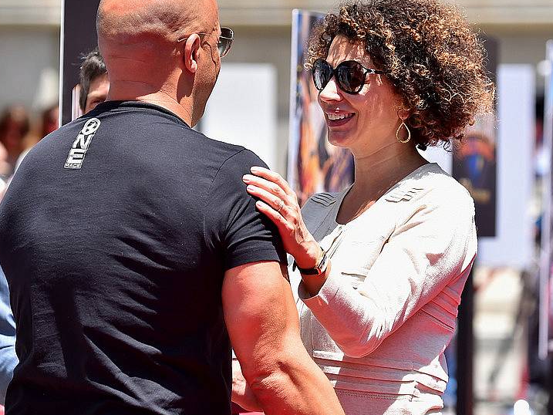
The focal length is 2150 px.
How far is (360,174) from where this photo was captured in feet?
17.7

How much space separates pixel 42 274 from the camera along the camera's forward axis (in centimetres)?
391

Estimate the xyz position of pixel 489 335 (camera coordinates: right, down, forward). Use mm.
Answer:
(1809, 1091, 18251)

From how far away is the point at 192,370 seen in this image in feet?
12.8

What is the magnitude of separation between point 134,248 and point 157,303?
0.35 ft

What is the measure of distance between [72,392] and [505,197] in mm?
8119

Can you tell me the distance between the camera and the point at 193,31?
4051 mm

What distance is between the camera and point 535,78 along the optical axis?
20354 millimetres

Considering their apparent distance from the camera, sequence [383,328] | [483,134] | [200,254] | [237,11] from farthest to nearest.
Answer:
[237,11]
[483,134]
[383,328]
[200,254]

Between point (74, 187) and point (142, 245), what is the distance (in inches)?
7.9

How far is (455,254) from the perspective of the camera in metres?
4.84

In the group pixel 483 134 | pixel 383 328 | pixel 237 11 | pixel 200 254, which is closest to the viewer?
pixel 200 254

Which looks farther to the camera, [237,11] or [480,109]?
[237,11]

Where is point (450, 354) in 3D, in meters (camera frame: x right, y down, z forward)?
(1.22, 1.03, 15.08)

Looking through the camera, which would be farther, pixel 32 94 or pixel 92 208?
pixel 32 94

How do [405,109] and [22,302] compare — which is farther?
[405,109]

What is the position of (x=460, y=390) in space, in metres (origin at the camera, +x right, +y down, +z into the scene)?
(0.75, 0.75, 8.83)

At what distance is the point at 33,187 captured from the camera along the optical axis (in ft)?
13.2

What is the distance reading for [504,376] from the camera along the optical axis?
1697 cm

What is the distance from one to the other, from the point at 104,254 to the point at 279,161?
1641 cm

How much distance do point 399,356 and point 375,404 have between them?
121 mm

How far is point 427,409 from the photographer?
4.86 m

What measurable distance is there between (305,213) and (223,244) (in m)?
1.71
